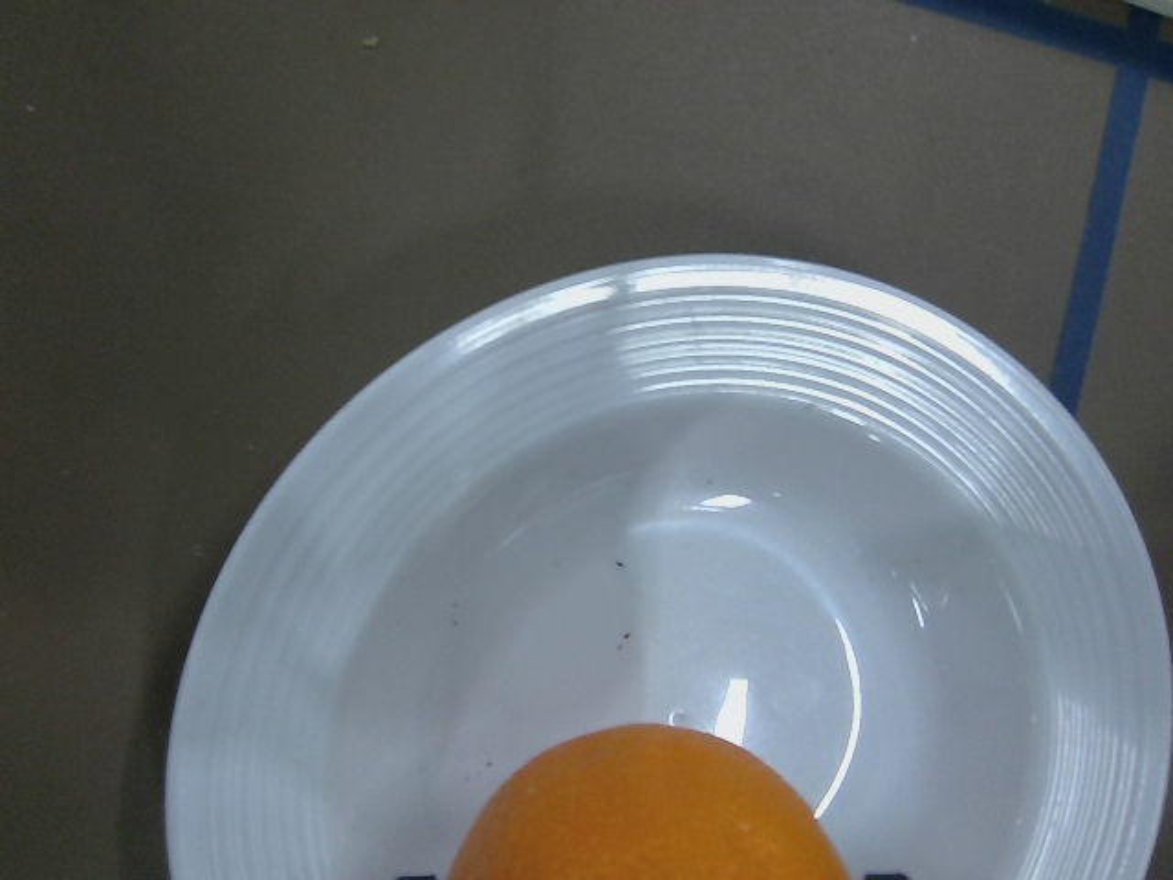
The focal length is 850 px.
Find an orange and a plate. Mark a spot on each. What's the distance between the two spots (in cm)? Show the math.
Orange: pixel (647, 807), depth ≈ 13.2 cm
Plate: pixel (732, 330), depth ≈ 17.3 cm
Gap across the image ≈ 8.2 cm
Depth gap = 17.3 − 13.2 = 4.1 cm
Straight-line distance = √(gap across the image² + depth gap²) = √(8.2² + 4.1²) = 9.2 cm
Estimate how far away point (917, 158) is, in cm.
21.2
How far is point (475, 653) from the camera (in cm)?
19.2
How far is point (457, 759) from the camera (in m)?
0.19
